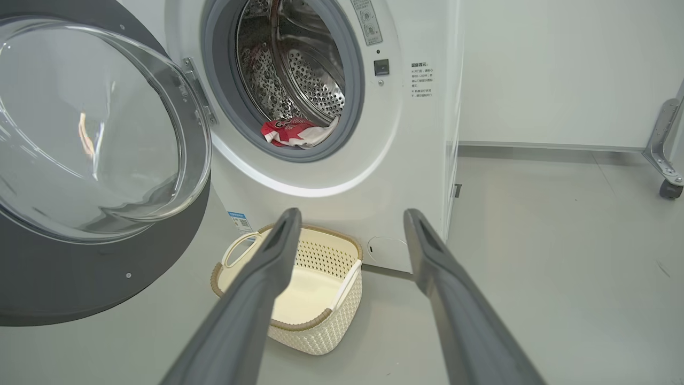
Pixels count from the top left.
Q1. Say how far the spot at pixel 477,70 is from the spot at pixel 166,351. Report lengths in centimetres. No need to be exact. Write numbers in words.
A1. one hundred ten centimetres

Q2. Say how far the spot at pixel 484,22 is from the spot at pixel 355,139. Report lengths in centimetres. No need to be exact. Write numbers in words.
A2. sixty centimetres

Q3. Say how far the spot at pixel 634,200 is from the spot at pixel 433,170. Report lengths in centimetres. No need to be exact. Write numbers in words.
A3. seventy centimetres

Q4. is the spot at pixel 382,232 closer than 30 centimetres to the camera
Write 1 for yes and 0 for no.
A4. 0

Q5. I need the depth offset of the spot at pixel 477,70 relative to the spot at pixel 433,170, please. Report lengths in centimetres. No need to be exact. Write numbers in words.
A5. thirty-seven centimetres

Q6. what depth is the spot at pixel 355,139 at
Report lengths in centimetres. No need to be exact. Write numbers in words.
A6. forty-seven centimetres

